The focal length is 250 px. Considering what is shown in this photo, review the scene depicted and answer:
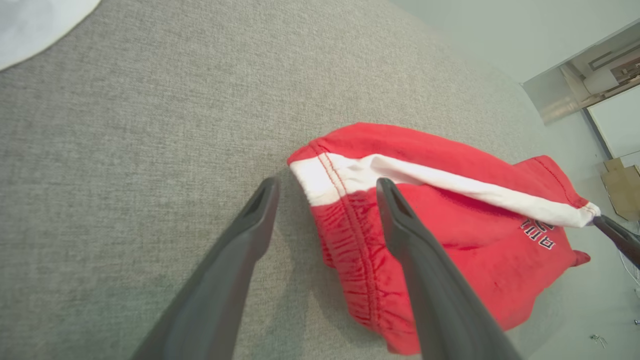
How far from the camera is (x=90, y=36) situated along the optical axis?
4.80 inches

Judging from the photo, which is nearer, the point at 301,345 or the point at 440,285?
the point at 440,285

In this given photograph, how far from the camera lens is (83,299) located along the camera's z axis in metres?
0.09

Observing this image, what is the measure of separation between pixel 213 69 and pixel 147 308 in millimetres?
133

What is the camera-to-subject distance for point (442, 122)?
264 mm

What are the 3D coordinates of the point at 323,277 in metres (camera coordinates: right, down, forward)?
(0.002, 0.063, 0.146)

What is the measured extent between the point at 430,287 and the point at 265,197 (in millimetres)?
61

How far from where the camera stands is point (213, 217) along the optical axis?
4.93 inches

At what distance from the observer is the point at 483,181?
174 millimetres

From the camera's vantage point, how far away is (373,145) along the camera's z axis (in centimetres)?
14.5

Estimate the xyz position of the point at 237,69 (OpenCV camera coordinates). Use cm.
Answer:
(-5.3, -6.7, 16.0)

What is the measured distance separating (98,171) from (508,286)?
0.885ft

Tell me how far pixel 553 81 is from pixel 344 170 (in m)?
3.48

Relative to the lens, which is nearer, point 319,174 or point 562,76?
point 319,174

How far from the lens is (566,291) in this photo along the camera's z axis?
31.7 centimetres

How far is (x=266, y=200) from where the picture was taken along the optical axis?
0.09 m

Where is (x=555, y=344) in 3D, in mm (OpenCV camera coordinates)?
(292, 214, 282)

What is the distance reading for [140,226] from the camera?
4.30 inches

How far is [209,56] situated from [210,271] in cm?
13.9

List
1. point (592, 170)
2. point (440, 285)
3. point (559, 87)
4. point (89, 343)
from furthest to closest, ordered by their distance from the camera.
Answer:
point (559, 87), point (592, 170), point (89, 343), point (440, 285)

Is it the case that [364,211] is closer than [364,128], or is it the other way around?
[364,211]

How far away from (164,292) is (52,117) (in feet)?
0.31

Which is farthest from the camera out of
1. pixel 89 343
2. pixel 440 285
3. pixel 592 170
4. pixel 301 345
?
pixel 592 170
